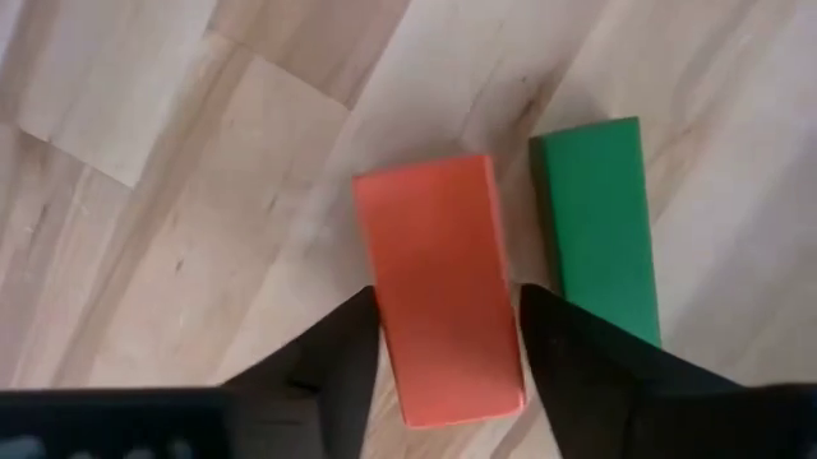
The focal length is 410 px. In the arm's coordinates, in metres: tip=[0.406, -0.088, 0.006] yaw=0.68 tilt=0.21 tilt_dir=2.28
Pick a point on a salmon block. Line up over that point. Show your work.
Salmon block: at (441, 300)
Going straight down, the gripper lands at: (454, 301)
Error right in the image: about -0.004 m
Error up in the image: about 0.006 m
Image right, in the arm's axes = (cos(yaw), sin(yaw)) = (cos(0.68), sin(0.68)) = (0.778, 0.629)
Image up, in the arm's axes = (-sin(yaw), cos(yaw)) = (-0.629, 0.778)
Move = error right * image right + error up * image up = -0.004 * (0.778, 0.629) + 0.006 * (-0.629, 0.778) = (-0.007, 0.002) m
Target = tip + move = (0.406, -0.088) + (-0.007, 0.002) = (0.399, -0.086) m
Length of the move = sqrt((-0.007)^2 + 0.002^2) = 0.007 m
Already lined up (within 0.02 m)? 0.007 < 0.02, so yes
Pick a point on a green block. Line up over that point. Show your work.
Green block: at (594, 222)
Going straight down, the gripper lands at: (454, 301)
Error right in the image: about 0.035 m
Error up in the image: about 0.021 m
Image right, in the arm's axes = (cos(yaw), sin(yaw)) = (cos(0.68), sin(0.68)) = (0.778, 0.629)
Image up, in the arm's axes = (-sin(yaw), cos(yaw)) = (-0.629, 0.778)
Move = error right * image right + error up * image up = 0.035 * (0.778, 0.629) + 0.021 * (-0.629, 0.778) = (0.014, 0.038) m
Target = tip + move = (0.406, -0.088) + (0.014, 0.038) = (0.420, -0.050) m
Length of the move = sqrt(0.014^2 + 0.038^2) = 0.040 m
Already lined up (within 0.02 m)? 0.040 >= 0.02, so no
